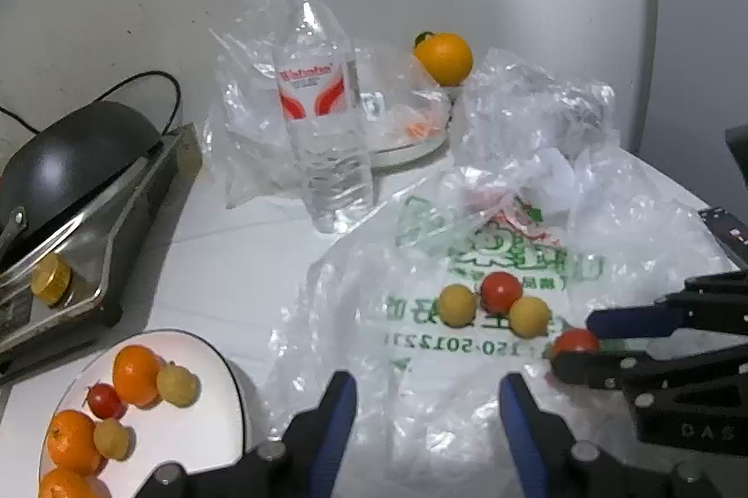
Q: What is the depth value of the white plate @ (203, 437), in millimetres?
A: 167
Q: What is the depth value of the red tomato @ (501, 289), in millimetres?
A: 224
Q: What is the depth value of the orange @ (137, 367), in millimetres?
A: 166
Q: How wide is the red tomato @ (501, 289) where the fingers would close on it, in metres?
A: 0.024
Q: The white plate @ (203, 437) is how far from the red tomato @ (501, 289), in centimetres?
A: 20.0
